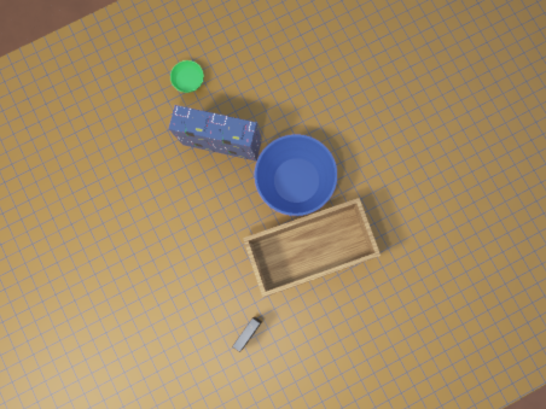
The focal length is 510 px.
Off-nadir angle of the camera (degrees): 10
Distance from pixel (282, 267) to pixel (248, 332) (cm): 12.7
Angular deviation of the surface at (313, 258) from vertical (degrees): 90
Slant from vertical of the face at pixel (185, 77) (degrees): 90
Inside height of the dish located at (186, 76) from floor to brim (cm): 1.4
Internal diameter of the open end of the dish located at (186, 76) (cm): 5.9
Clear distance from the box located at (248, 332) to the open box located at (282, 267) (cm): 4.0
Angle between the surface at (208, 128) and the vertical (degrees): 90
